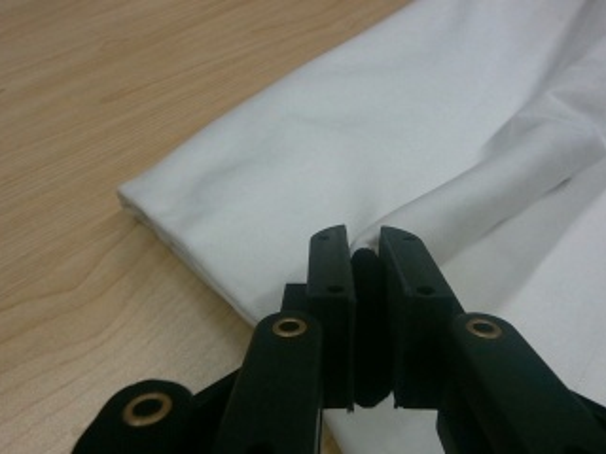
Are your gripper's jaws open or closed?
Closed, or nearly so
Relative to the camera, is the spot at pixel (447, 31) farther off than the spot at pixel (177, 248)?
yes
Does the cloth at pixel (375, 142) fall at a range of less than 50cm from the camera?
yes
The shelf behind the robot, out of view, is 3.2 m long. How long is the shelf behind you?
3.2 m
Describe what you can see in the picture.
A black gripper is at a folded white cloth lying on a light wood-grain surface.
How far is the spot at pixel (464, 296) from me, looking through this camera? (in centimeters) Number only.
15.5
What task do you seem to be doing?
Handling or folding a cloth
